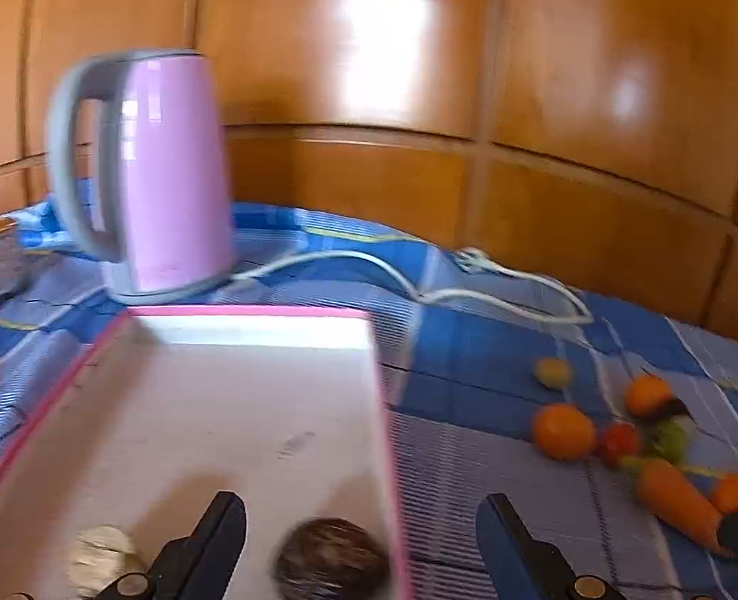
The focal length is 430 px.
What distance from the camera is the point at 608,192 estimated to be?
484mm

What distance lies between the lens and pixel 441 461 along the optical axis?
0.223m

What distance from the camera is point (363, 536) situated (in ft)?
0.471

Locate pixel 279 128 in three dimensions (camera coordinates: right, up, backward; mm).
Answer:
(-113, 229, -527)

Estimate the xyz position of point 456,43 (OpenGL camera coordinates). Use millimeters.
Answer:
(105, 319, -453)

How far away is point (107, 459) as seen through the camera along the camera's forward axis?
0.191 m

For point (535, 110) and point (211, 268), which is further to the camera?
point (535, 110)

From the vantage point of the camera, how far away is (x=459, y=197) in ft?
1.735

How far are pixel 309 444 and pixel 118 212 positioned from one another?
0.886 feet

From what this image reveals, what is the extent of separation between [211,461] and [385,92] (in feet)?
1.504

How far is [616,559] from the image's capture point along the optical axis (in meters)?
0.163

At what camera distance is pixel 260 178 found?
0.556m

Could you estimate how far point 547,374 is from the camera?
0.309 metres

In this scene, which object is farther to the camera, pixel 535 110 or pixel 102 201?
pixel 535 110

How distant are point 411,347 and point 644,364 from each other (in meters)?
0.242

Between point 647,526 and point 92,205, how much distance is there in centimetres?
48.9

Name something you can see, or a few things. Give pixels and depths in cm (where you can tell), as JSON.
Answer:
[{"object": "tray", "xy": [382, 459]}, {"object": "dark round fruit", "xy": [332, 566], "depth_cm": 12.8}]

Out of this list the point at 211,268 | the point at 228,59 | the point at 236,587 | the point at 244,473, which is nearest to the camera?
the point at 236,587
